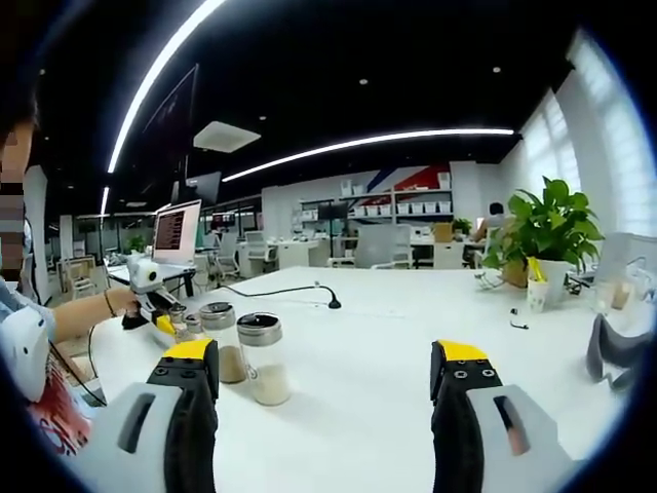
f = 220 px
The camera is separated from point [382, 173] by 5.171 m.
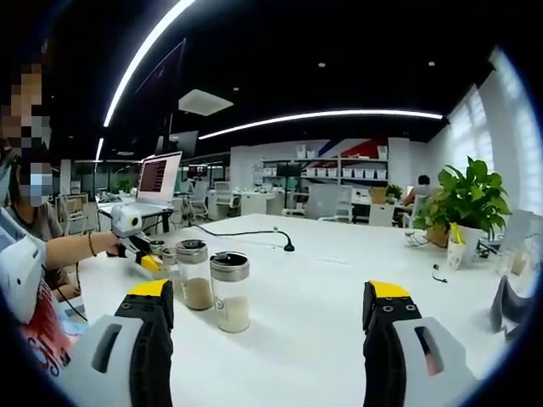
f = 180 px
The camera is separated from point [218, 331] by 0.218 m.
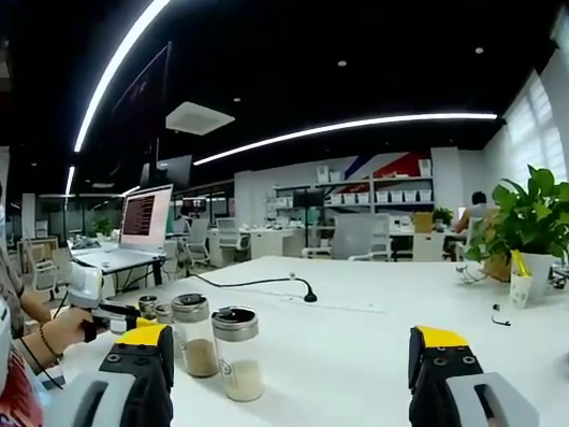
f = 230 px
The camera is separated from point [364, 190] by 5.102 m.
